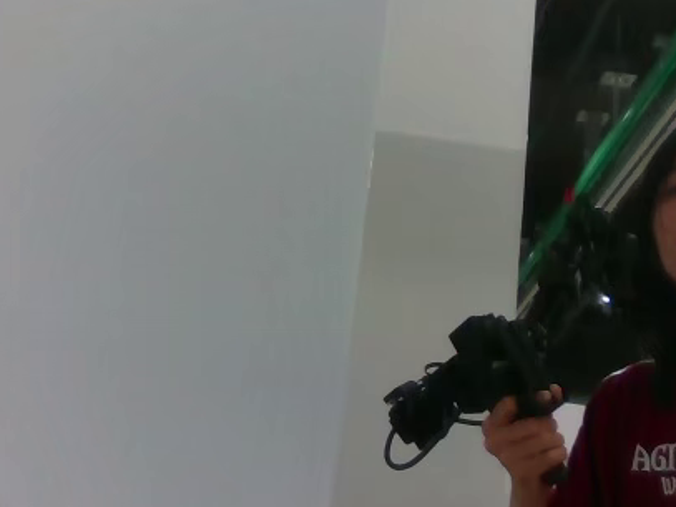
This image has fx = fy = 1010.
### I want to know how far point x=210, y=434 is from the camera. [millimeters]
Depth: 820 mm.

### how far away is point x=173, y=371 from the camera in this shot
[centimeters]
Depth: 83.7 cm.

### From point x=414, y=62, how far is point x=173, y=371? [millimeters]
About 1495 mm.

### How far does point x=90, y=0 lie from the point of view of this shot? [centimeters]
96.4 cm from the camera.

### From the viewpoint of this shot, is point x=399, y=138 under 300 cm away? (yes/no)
Yes.

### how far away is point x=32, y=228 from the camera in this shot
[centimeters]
87.1 cm.

